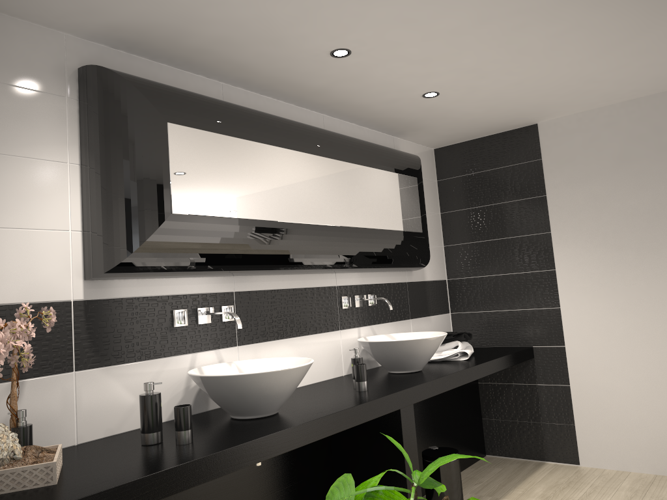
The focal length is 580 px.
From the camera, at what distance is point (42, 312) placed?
6.94ft

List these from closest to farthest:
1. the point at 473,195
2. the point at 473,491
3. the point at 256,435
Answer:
the point at 256,435, the point at 473,491, the point at 473,195

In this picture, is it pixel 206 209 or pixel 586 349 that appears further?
pixel 586 349

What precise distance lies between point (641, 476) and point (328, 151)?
296cm

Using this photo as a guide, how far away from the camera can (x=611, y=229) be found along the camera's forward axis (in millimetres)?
4051

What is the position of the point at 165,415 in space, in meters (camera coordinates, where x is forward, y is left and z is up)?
(2.56, 0.75, -0.82)

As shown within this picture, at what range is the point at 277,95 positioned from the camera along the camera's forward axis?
337 centimetres

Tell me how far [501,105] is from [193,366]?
261 centimetres

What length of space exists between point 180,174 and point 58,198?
1.59 feet

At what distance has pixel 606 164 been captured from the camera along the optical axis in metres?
4.09

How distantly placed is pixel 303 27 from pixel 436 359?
7.79 ft

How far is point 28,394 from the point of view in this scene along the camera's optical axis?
2127 mm

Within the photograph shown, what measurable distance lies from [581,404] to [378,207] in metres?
2.09

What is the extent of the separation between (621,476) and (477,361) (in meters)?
1.25

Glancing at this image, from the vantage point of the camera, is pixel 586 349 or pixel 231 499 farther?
pixel 586 349

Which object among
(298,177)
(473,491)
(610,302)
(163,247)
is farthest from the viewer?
(610,302)

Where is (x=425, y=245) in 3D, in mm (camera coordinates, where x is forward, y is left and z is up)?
(4104, -650, -100)

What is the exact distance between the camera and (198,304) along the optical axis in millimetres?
2786

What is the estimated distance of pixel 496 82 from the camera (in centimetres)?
345

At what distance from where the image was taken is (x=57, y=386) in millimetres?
2214

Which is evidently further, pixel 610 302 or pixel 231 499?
pixel 610 302

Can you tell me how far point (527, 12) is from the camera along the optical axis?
258 centimetres

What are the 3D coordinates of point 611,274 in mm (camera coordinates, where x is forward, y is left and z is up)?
(4042, -1945, -304)
